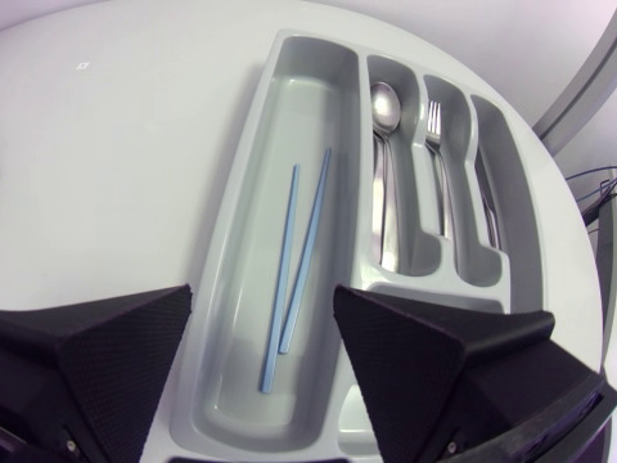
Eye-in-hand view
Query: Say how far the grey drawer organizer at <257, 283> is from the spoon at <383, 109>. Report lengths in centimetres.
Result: About 20.9 centimetres.
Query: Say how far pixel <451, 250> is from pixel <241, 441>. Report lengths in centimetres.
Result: About 18.3 centimetres.
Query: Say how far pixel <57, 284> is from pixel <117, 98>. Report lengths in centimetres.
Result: About 20.7 centimetres.
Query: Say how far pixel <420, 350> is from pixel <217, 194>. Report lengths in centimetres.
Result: About 19.5 centimetres.
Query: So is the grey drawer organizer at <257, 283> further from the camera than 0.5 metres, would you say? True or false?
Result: False.
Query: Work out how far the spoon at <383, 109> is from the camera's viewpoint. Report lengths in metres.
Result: About 0.273 metres.
